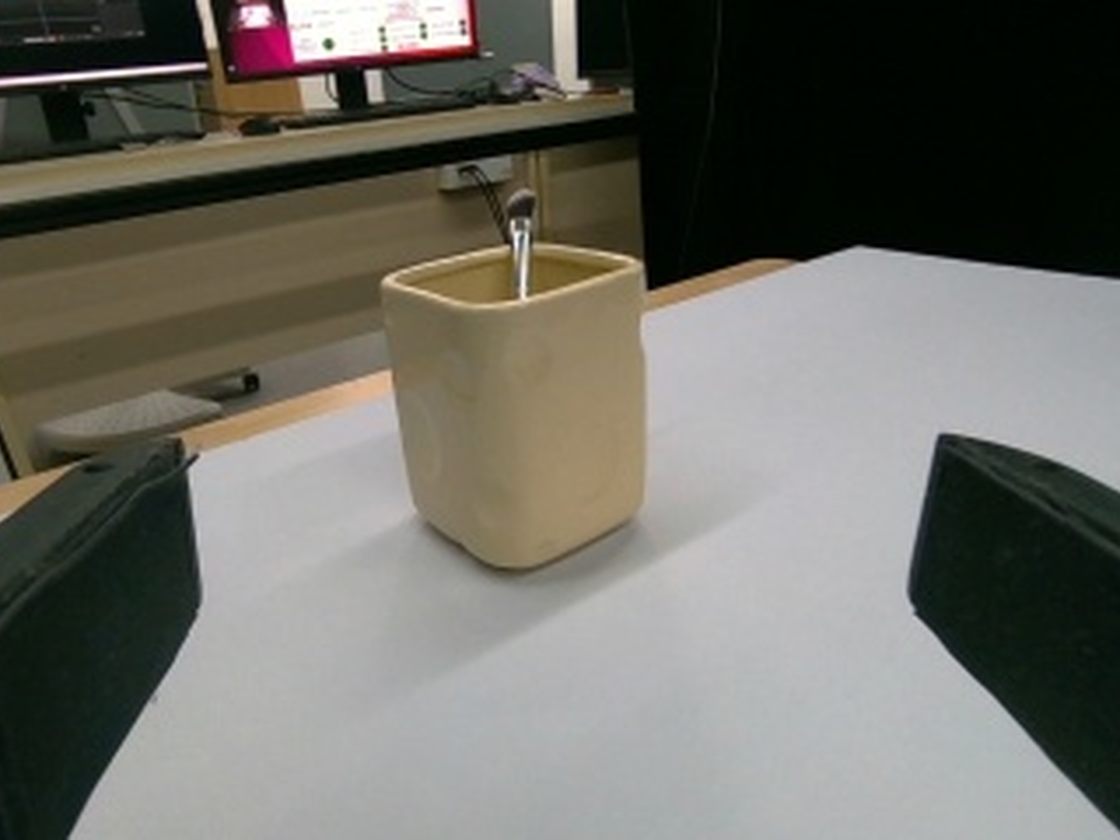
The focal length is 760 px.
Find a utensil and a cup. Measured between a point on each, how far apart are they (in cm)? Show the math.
Utensil: at (519, 225), depth ≈ 32.8 cm
Cup: at (519, 411), depth ≈ 26.4 cm
Difference in the image plane ≈ 8.1 cm
Depth difference = 32.8 - 26.4 = 6.4 cm
Distance = √(difference in the image plane² + depth difference²) = √(8.1² + 6.4²) = 10.3 cm
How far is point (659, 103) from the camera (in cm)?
152.0
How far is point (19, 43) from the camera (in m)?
1.47
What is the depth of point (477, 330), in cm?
25.2
